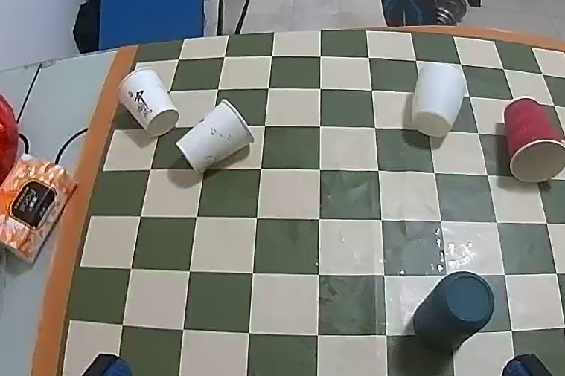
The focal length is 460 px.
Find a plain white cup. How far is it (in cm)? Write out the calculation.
Pixel: (438, 99)
Endpoints: (411, 95), (462, 106)
Size in the image = √((462 - 411)² + (106 - 95)²) = 52 px
Real size ≈ 7.5 cm
Distance = focal length · real size / size in the image = 460 · 7.5 / 52 = 66.3 cm
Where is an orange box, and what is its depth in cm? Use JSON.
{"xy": [29, 203], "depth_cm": 54.3}
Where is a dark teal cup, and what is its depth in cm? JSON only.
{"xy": [453, 310], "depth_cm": 43.2}
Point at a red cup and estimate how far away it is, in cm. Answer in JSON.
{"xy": [533, 140], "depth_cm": 56.2}
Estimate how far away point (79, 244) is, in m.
0.575
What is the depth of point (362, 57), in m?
0.732
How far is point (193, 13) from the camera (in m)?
1.101
